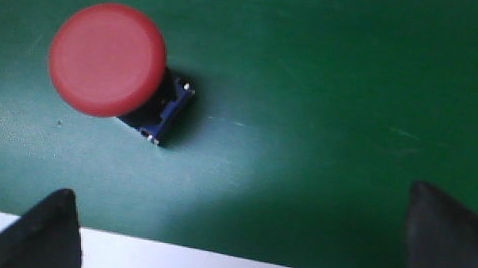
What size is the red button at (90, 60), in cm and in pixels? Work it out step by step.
Real size ≈ 3.4 cm
Edge pixels: (49, 60), (165, 60)
Apparent size = 165 - 49 = 116 px
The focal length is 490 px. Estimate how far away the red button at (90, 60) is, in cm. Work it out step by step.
Depth = focal length * real size / apparent size = 490 * 3.4 / 116 = 14.4 cm
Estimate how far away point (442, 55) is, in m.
0.238
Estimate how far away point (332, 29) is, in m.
0.240
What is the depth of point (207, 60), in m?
0.236
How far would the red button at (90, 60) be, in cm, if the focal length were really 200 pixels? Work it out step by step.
Depth = focal length * real size / apparent size = 200 * 3.4 / 116 = 5.9 cm
